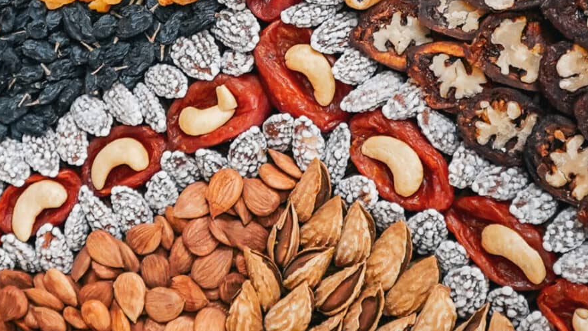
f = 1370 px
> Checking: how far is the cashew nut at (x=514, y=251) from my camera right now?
50.5 cm
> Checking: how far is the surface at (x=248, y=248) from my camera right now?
53.8 cm
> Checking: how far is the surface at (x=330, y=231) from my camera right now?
52.6 cm
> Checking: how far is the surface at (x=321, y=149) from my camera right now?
53.5 cm
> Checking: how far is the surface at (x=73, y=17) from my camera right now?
56.2 cm
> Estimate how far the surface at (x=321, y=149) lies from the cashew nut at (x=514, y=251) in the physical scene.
8.1 cm
